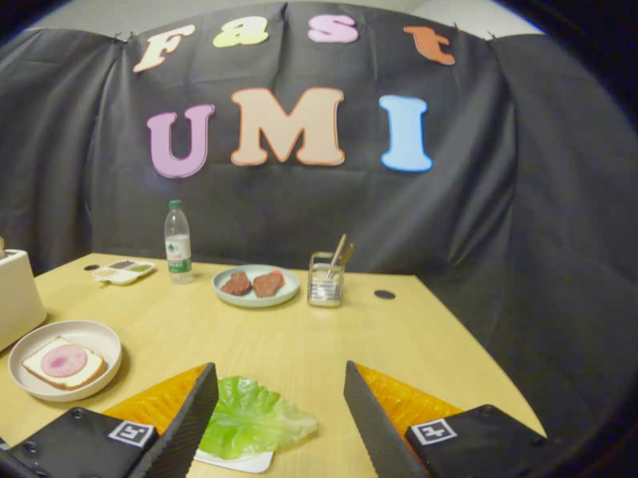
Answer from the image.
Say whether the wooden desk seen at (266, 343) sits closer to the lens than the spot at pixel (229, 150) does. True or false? true
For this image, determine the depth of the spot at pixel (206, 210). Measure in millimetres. 909 millimetres from the camera.
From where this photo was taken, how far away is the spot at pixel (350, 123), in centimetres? It's about 83.7 centimetres away.
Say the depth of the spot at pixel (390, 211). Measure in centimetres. Around 88.6 centimetres.
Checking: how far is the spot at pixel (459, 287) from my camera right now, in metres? It's 0.892 metres away.
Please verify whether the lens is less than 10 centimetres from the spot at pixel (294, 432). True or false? false
